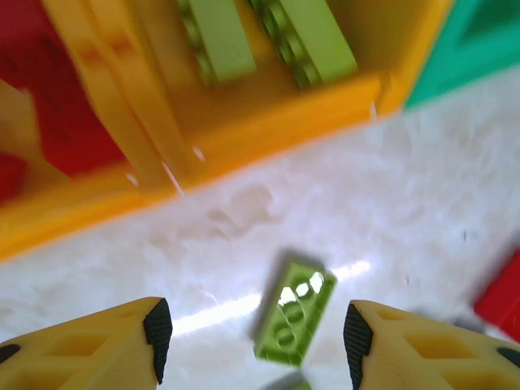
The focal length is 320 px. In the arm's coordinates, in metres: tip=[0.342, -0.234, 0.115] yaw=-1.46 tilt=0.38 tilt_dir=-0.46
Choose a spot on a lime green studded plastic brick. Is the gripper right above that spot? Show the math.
Lime green studded plastic brick: pixel (214, 28)
Where the gripper would land: (220, 232)
Error right in the picture ≈ -0.007 m
Error up in the picture ≈ 0.101 m
Picture right, in the arm's axes = (cos(yaw), sin(yaw)) = (cos(-1.46), sin(-1.46)) = (0.111, -0.994)
Picture up, in the arm's axes = (-sin(yaw), cos(yaw)) = (0.994, 0.111)
Move = error right × picture right + error up × picture up = -0.007 × (0.111, -0.994) + 0.101 × (0.994, 0.111) = (0.100, 0.018) m
Target = tip + move = (0.342, -0.234) + (0.100, 0.018) = (0.442, -0.216) m
Distance to move = √(0.100² + 0.018²) = 0.102 m
Lined up (within 0.02 m)? 0.102 ≥ 0.02, so no
